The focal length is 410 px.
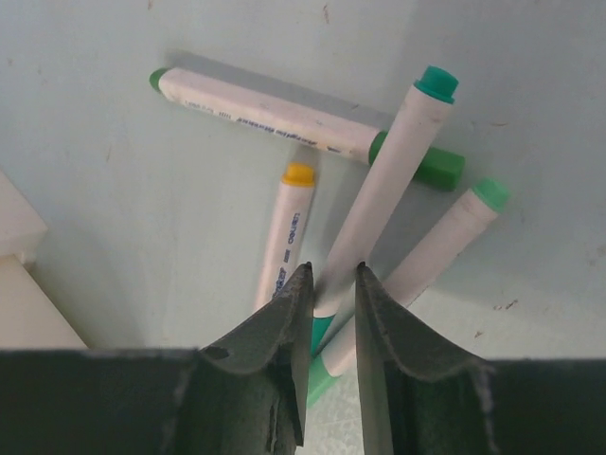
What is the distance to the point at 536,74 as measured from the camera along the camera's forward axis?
119 millimetres

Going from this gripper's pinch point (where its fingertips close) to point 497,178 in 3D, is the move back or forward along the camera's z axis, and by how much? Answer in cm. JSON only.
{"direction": "back", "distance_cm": 2.0}

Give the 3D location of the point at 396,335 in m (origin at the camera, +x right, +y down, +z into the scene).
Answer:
(0.019, 0.022, 0.083)

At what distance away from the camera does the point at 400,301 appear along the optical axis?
0.461 feet

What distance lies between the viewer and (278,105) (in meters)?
0.147

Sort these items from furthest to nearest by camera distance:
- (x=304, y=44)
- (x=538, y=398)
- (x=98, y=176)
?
1. (x=98, y=176)
2. (x=304, y=44)
3. (x=538, y=398)

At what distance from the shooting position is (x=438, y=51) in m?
0.129

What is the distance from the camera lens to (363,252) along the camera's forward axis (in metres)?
0.137

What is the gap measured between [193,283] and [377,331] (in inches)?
4.75

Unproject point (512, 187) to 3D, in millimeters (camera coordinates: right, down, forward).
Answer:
(69, -13, 128)

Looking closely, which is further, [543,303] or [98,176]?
[98,176]

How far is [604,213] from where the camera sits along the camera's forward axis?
0.119 meters

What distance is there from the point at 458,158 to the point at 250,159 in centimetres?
8.0

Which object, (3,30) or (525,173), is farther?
(3,30)

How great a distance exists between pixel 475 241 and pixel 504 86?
2.01 inches

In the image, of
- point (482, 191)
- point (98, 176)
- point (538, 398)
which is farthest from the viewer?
point (98, 176)

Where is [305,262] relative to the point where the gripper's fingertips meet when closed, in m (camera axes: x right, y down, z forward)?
(-0.010, -0.003, 0.014)

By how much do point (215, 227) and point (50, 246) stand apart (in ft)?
0.335

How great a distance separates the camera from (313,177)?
0.154 m

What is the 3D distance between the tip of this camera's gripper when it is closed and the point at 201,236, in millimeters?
65

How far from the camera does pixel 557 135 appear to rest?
0.120 meters

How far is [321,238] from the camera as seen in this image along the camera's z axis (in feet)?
0.520

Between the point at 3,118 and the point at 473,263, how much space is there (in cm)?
23.0

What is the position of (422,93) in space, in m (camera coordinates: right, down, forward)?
(0.034, -0.037, 0.111)

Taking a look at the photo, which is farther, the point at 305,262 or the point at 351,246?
the point at 305,262

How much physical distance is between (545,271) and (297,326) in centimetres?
9.1

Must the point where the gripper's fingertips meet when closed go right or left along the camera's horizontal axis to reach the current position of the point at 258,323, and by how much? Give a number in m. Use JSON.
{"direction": "left", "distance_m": 0.022}
